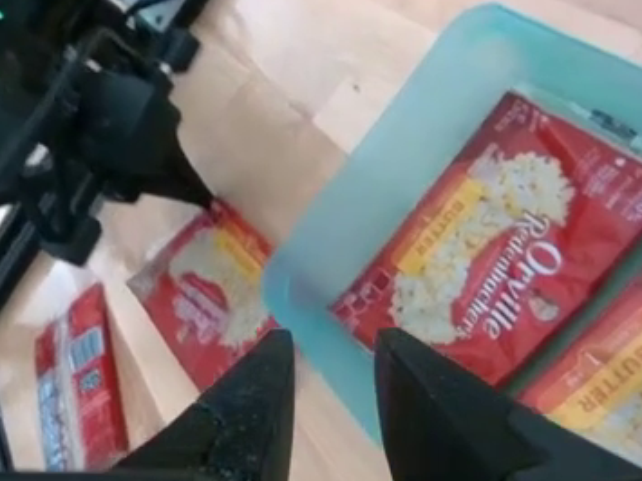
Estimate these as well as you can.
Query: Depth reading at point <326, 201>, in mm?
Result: 313 millimeters
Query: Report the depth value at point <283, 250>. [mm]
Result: 316 millimeters
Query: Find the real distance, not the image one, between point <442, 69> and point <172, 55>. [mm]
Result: 194 millimeters
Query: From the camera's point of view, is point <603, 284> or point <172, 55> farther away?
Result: point <172, 55>
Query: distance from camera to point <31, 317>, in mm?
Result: 571 millimeters
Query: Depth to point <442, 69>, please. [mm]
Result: 302 millimeters
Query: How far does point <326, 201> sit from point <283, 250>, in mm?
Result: 35 millimeters
